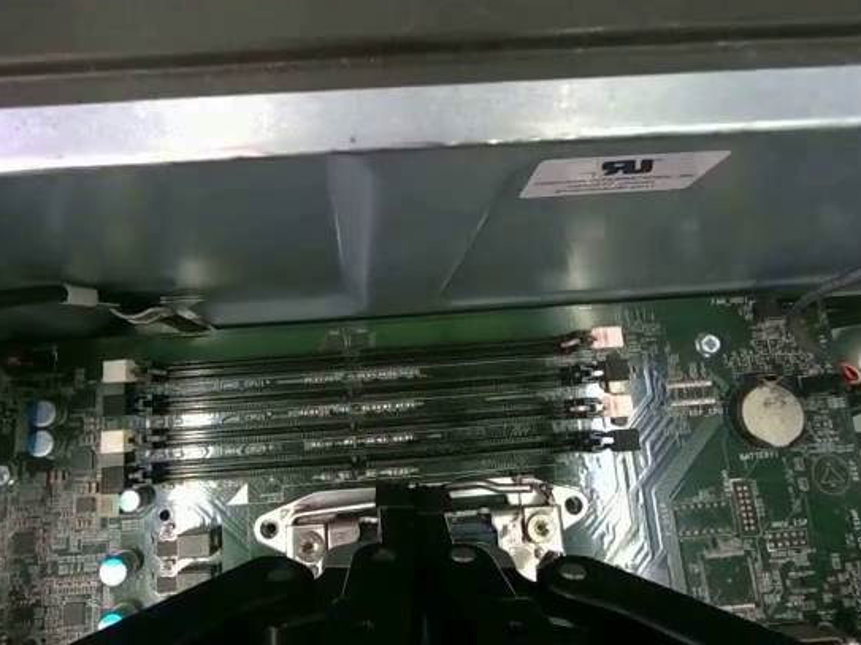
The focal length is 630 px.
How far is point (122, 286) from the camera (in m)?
0.164
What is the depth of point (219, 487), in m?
0.197
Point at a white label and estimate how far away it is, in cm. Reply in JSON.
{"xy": [638, 173], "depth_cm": 10.4}
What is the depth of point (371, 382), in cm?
20.4
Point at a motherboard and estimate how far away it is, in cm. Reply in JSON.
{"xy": [70, 482], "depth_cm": 19.7}
